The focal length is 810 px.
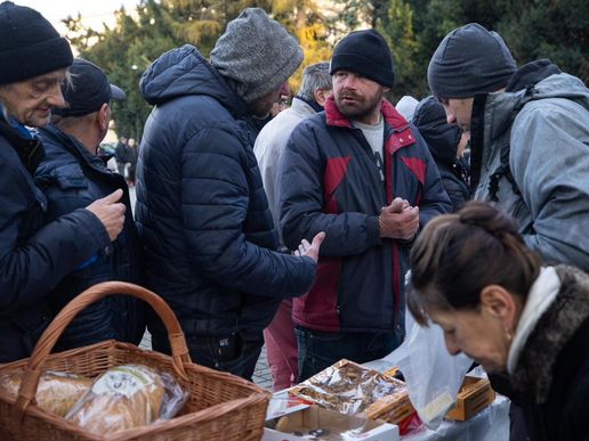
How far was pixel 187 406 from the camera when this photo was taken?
6.72ft

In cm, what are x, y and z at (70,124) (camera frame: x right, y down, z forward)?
(-82, -35, 291)

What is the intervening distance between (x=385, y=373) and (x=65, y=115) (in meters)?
1.46

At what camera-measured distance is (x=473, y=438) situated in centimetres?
274

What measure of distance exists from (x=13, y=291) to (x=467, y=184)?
318cm

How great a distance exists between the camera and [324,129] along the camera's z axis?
3539mm

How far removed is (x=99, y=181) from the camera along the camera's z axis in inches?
108

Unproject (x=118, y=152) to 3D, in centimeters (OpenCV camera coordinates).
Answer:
(-518, -201, 2358)

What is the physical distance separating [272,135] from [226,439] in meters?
2.62

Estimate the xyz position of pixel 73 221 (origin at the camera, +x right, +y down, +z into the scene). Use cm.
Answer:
(-63, 0, 227)

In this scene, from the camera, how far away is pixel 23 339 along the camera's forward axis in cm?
226

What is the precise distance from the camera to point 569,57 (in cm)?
1550

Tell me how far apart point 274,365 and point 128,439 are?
2663 mm

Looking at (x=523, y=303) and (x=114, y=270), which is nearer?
(x=523, y=303)

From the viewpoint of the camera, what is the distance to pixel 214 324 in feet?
9.25

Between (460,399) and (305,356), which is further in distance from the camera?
(305,356)

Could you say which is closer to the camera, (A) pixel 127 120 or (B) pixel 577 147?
(B) pixel 577 147

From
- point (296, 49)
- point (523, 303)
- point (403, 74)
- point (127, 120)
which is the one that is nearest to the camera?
point (523, 303)

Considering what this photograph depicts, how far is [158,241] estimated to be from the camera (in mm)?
2840

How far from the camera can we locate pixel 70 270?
2.27 m

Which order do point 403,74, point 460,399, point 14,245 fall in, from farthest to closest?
point 403,74 > point 460,399 > point 14,245

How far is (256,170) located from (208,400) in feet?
3.43

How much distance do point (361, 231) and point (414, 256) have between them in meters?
1.64
